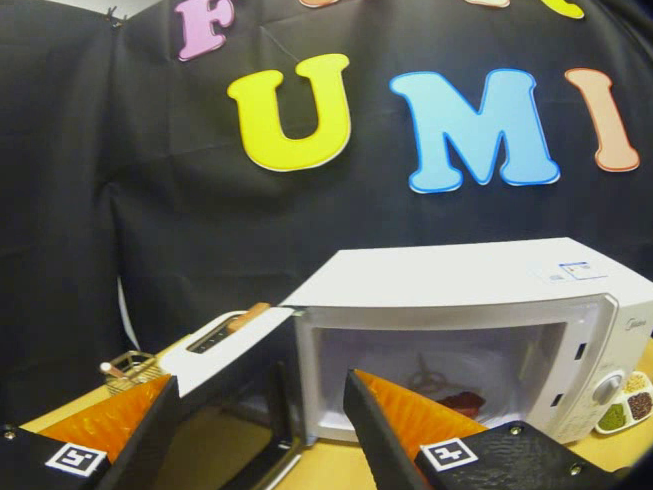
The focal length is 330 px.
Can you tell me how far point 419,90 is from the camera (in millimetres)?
618

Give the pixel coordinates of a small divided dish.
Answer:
(629,405)

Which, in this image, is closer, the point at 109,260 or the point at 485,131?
the point at 485,131

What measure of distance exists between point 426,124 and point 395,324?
0.541m

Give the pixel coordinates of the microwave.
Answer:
[474,327]

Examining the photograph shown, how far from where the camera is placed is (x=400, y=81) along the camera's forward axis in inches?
24.63

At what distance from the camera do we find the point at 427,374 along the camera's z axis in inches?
15.91

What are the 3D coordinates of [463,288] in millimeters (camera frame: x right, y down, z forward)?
(127, 44, 280)

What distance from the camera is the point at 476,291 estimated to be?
0.876 ft

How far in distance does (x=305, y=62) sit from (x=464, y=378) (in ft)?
2.623

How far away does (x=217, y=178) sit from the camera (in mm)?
771

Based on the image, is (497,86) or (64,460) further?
(497,86)

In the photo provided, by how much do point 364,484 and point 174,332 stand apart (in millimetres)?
767

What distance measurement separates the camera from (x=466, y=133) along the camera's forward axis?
60.7 cm

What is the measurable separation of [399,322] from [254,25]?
92.0 centimetres

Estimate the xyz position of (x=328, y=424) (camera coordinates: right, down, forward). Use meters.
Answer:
(0.013, 0.238, 0.329)

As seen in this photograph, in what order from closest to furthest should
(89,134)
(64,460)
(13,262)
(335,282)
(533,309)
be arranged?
(64,460)
(533,309)
(335,282)
(13,262)
(89,134)

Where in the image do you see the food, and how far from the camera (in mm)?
(464,399), 340 mm

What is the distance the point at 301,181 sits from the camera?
0.728m

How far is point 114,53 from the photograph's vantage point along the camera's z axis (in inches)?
29.94
